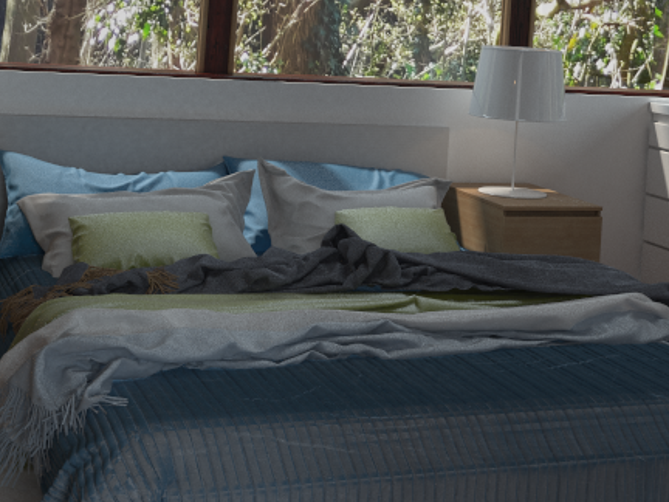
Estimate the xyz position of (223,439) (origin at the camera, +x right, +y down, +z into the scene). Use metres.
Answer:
(-0.24, 0.40, 3.15)

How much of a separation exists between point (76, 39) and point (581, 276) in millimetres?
2193

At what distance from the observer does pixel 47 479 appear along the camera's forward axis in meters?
3.38

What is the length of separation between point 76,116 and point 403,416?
232 cm

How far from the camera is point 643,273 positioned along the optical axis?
20.1 feet

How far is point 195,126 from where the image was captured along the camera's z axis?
17.4ft

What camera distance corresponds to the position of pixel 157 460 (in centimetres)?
306

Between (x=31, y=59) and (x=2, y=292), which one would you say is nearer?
(x=2, y=292)

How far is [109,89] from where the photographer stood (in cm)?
521

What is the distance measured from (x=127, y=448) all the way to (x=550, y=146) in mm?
3256

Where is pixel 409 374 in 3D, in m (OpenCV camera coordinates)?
(0.20, 0.31, 3.65)

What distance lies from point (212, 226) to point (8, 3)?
124cm

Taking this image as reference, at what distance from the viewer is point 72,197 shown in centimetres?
477

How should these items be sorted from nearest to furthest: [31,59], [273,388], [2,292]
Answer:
[273,388] < [2,292] < [31,59]

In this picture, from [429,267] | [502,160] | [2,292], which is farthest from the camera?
[502,160]

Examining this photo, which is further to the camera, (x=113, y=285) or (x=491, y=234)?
(x=491, y=234)

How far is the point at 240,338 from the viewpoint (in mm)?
3677

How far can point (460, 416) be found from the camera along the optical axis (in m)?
3.37

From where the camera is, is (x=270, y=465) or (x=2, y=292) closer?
(x=270, y=465)

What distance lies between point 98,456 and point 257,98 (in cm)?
254

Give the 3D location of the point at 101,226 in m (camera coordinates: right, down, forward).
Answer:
(-0.76, -0.09, 4.54)

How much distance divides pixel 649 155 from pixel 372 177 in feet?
4.61

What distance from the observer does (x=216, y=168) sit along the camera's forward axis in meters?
5.29
